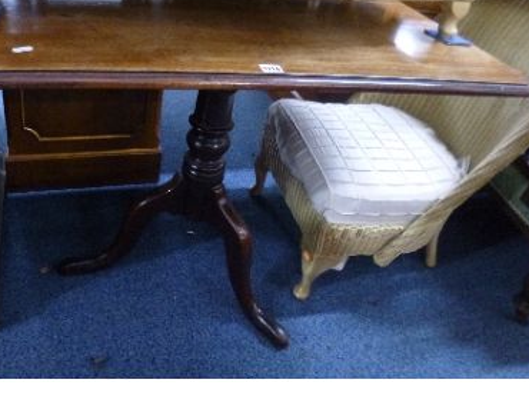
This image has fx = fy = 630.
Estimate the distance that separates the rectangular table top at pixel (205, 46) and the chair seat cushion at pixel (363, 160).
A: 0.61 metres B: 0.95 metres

A

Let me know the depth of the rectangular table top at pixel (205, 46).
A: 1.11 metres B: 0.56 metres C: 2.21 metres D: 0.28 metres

A

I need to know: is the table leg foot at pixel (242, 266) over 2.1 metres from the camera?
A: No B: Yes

A

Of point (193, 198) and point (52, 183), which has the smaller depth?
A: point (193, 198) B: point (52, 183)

A

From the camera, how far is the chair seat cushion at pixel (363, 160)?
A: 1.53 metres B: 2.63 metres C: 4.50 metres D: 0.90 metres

A

